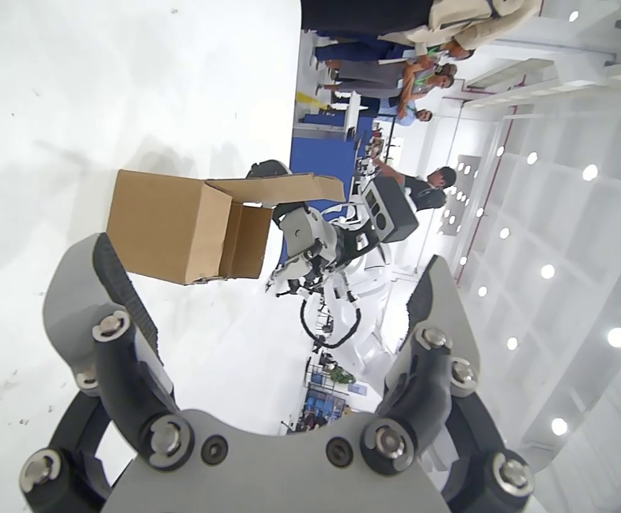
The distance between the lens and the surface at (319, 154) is 122 cm.
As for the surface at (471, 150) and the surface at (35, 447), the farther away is the surface at (471, 150).
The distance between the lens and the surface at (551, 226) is 589 cm.
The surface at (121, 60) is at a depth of 20 cm.
